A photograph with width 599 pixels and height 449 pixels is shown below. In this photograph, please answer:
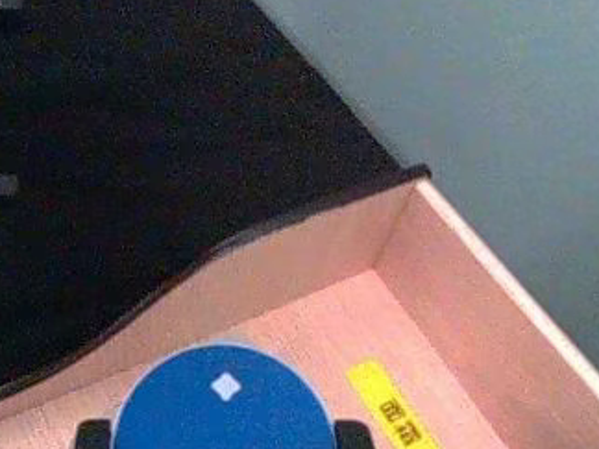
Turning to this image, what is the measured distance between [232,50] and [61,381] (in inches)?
12.65

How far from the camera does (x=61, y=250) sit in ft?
1.234

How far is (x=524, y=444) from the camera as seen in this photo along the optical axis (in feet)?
0.850

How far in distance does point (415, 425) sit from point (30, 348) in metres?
0.185

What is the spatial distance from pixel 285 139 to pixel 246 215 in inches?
2.75

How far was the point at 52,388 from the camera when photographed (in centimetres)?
23.6

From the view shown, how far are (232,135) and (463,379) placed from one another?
23.2 cm

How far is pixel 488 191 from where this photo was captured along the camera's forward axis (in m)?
0.417

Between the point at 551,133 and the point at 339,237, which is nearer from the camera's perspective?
the point at 339,237

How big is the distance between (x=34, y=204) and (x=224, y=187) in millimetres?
110

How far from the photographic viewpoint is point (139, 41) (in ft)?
1.611

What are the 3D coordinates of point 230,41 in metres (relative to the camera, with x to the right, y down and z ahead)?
(-0.049, -0.129, 0.509)

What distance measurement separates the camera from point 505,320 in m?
0.247

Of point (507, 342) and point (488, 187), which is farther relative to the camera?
point (488, 187)

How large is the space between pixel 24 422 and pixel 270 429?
115 millimetres

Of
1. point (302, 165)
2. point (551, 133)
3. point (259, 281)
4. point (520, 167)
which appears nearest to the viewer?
point (259, 281)

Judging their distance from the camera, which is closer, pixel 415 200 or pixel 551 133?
pixel 415 200

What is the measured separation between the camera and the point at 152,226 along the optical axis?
39.8 cm

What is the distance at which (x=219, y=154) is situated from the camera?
0.442m

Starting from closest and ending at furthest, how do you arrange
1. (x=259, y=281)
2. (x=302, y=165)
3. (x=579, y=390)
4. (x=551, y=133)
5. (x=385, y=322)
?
(x=579, y=390) < (x=259, y=281) < (x=385, y=322) < (x=551, y=133) < (x=302, y=165)

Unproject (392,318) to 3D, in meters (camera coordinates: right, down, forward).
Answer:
(0.035, 0.037, 0.292)

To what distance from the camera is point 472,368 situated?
10.66 inches

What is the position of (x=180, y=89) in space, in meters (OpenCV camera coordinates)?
(-0.078, -0.088, 0.470)
